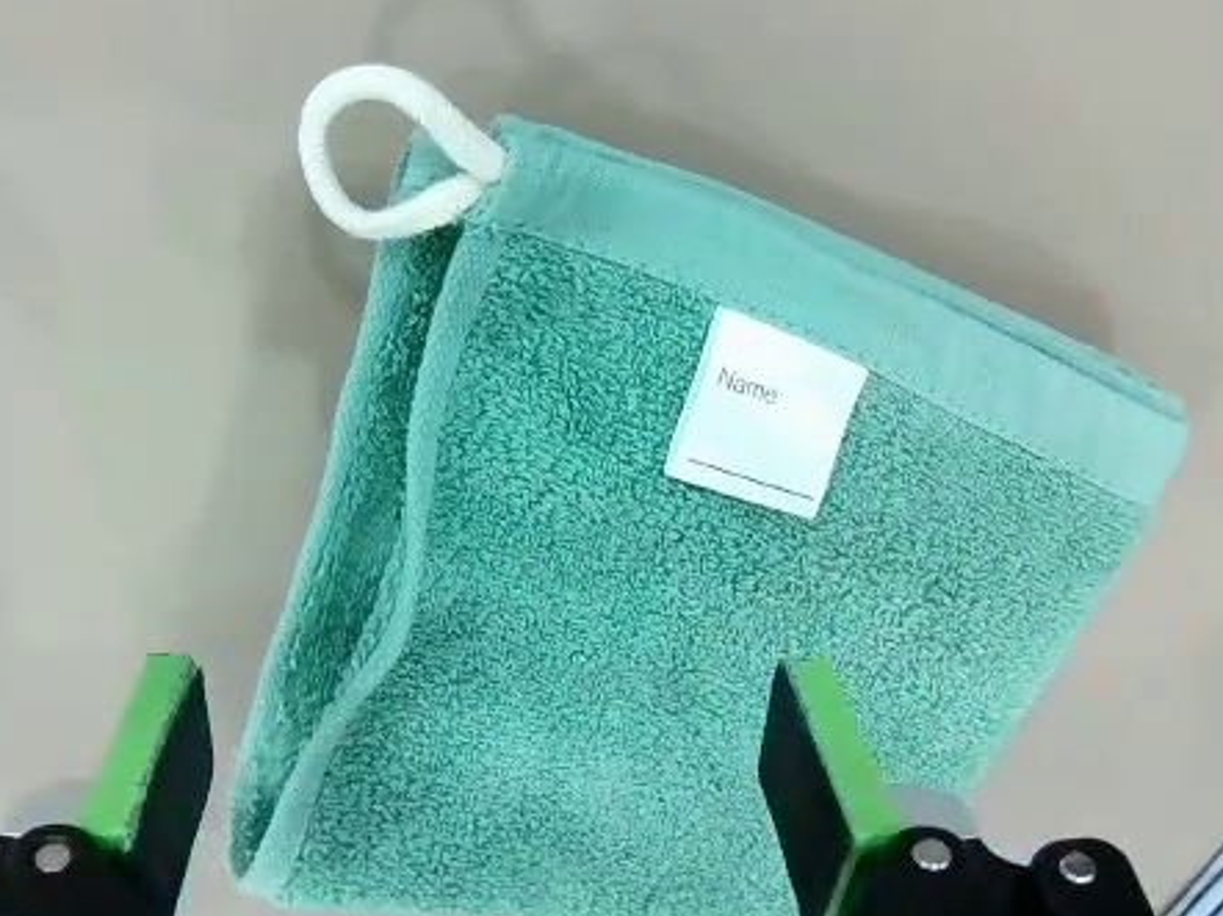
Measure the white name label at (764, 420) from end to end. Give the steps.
Physical span ~ 3.1 cm
Opposite edges: (739, 498), (793, 335)
Span in pixels = sqrt((793 - 739)**2 + (498 - 335)**2) = 172 px
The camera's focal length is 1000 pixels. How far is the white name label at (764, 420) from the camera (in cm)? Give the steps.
Depth = focal length * physical span / span in pixels = 1000 * 3.1 / 172 = 18.0 cm
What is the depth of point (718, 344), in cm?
16.8
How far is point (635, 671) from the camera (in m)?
0.190
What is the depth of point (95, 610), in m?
0.210
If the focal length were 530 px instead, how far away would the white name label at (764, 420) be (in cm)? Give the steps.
Depth = focal length * physical span / span in pixels = 530 * 3.1 / 172 = 9.6 cm
